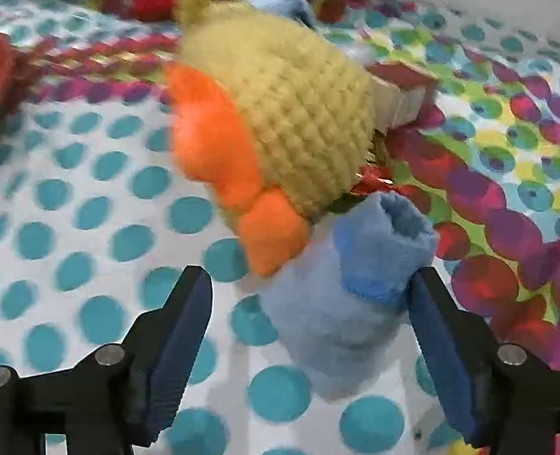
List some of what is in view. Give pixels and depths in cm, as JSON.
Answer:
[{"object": "blue rolled cloth", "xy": [349, 289], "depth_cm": 12.1}, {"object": "small red-white box", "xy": [402, 91], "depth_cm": 19.8}, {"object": "yellow knitted duck", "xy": [283, 117], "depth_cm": 13.2}]

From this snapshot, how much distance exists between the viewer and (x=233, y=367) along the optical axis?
0.521 feet

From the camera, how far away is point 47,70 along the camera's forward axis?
0.960ft

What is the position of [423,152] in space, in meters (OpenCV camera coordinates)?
(0.084, -0.043, 0.224)

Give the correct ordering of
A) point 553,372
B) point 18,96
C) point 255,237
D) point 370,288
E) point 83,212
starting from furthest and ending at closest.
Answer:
point 18,96 → point 83,212 → point 255,237 → point 370,288 → point 553,372

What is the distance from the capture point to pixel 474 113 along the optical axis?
9.59 inches

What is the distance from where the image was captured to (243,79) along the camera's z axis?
12.8 cm

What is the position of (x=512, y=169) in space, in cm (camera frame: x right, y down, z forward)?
(14.0, -3.2, 21.5)

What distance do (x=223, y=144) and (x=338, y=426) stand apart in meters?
0.111

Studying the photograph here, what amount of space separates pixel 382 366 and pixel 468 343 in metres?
0.080

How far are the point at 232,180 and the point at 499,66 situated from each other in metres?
0.266

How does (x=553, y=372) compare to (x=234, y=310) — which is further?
(x=234, y=310)

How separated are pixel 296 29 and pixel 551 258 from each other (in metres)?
0.161

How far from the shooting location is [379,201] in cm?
11.9

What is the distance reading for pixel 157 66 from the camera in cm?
29.2

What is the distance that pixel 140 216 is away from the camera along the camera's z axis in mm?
206

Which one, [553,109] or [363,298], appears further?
[553,109]

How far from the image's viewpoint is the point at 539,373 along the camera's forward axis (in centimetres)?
6.8
